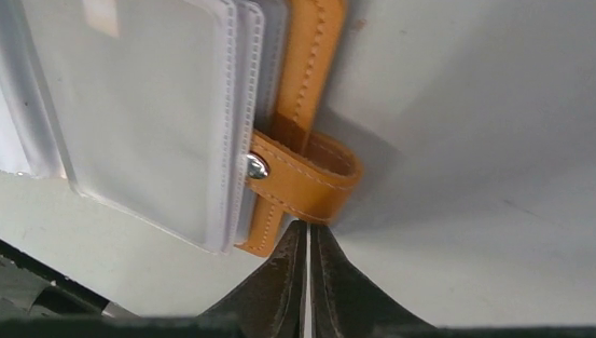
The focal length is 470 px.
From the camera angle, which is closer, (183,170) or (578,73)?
(578,73)

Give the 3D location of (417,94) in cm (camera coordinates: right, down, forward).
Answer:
(2.7, -1.7, 10.3)

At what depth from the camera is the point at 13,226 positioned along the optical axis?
0.224 meters

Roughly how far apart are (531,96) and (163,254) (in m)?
0.155

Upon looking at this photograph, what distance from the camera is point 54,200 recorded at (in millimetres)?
194

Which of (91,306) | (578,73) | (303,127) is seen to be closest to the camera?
(578,73)

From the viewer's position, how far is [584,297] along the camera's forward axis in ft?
0.436

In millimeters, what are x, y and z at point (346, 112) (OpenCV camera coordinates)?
(12, -14, 113)

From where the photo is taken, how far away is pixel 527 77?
0.092m

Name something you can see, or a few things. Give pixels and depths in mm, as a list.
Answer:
- pale credit card (132, 99): 115 mm

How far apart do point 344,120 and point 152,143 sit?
0.051 m

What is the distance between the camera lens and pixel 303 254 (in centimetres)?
11.2

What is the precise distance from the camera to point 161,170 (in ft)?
0.429

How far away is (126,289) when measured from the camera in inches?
9.37

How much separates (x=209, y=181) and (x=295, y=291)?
0.157ft

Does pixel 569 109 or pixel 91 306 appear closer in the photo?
pixel 569 109

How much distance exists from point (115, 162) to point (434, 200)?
9.1 centimetres

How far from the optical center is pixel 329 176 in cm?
11.2
